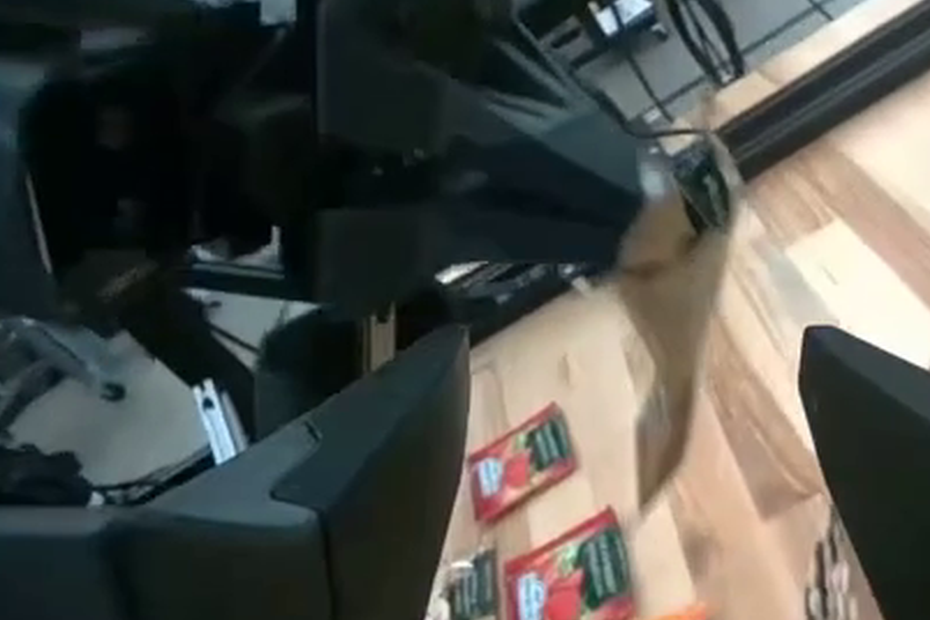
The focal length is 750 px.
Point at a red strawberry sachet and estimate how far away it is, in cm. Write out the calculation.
Location: (528, 459)
Opposite edges: (472, 494), (568, 434)
Span in the image = √((568 - 472)² + (494 - 434)²) = 113 px
Real span ≈ 7.5 cm
Depth = focal length × real span / span in the image = 750 × 7.5 / 113 = 49.8 cm
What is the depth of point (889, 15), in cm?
64.9
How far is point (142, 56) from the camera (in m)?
0.14
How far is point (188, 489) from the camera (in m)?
0.06
